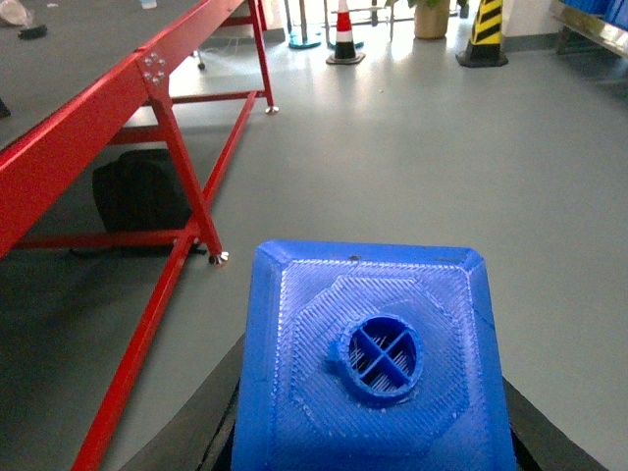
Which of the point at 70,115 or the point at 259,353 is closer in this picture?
the point at 259,353

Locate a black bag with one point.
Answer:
[142,191]

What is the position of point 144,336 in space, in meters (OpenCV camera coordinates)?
(-0.522, 0.267, 1.165)

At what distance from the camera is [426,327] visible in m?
0.065

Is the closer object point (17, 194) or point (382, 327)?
point (382, 327)

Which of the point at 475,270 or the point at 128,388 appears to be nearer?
the point at 475,270

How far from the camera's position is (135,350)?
3.692ft

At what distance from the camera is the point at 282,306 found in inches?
2.55

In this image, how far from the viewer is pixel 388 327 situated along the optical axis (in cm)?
6.4

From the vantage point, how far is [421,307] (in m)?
0.066

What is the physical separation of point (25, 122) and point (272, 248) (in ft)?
2.828

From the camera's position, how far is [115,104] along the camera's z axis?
2.965ft

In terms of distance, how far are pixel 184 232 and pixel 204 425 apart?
1.531 m

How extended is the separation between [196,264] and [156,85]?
729 millimetres

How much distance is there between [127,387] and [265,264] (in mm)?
1174

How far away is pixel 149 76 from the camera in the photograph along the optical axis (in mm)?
1049

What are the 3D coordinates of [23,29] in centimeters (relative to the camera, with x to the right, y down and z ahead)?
(-91.2, -66.2, 120.9)

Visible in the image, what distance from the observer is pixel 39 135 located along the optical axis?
0.682 m
